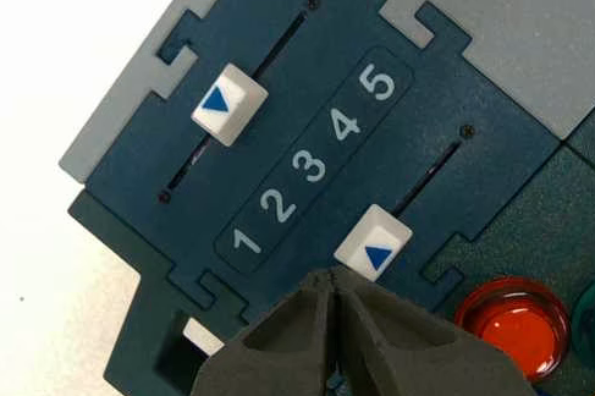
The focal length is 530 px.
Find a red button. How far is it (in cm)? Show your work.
Location: (512, 313)
Edge pixels: (479, 287), (564, 354)
Size in the image = √((564 − 479)² + (354 − 287)²) = 108 px
Actual size ≈ 3.0 cm
Depth = focal length × actual size / size in the image = 530 × 3.0 / 108 = 14.7 cm
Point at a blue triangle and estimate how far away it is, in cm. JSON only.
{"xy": [379, 254], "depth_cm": 14.3}
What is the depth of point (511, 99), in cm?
14.7
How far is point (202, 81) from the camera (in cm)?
15.6
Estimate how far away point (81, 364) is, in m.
0.271
